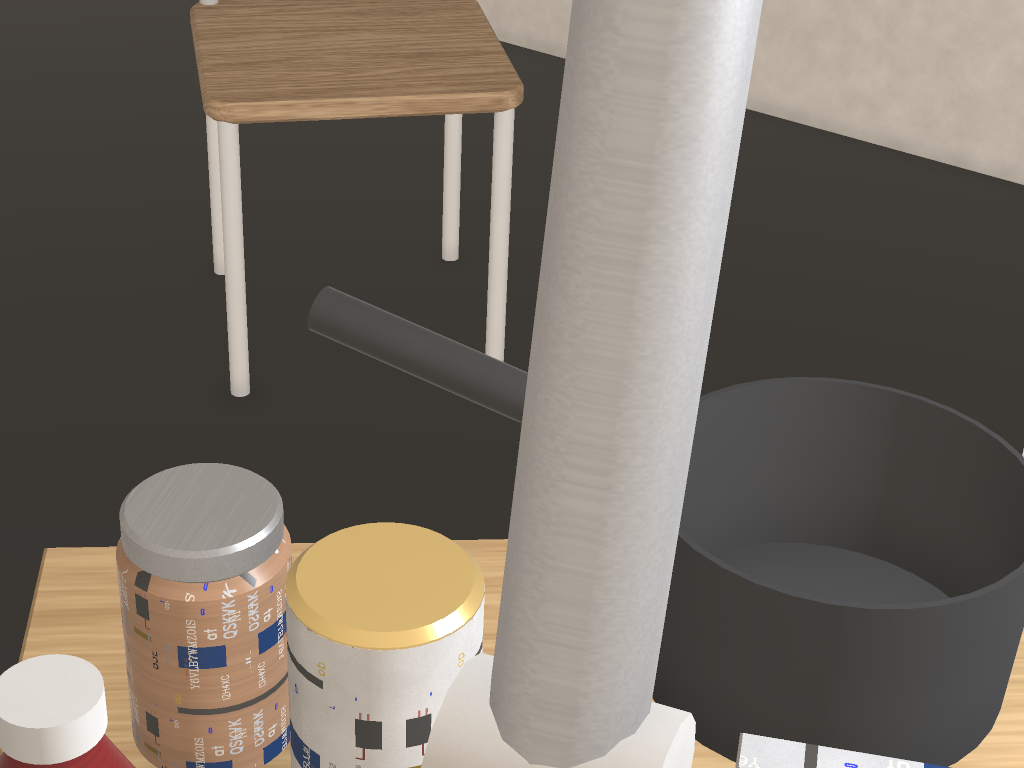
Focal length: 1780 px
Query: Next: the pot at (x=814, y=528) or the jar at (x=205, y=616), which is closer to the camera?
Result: The jar.
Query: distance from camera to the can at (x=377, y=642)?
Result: About 63 cm.
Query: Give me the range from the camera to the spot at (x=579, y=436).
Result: About 45 cm.
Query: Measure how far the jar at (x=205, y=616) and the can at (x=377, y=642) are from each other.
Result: About 8 cm.
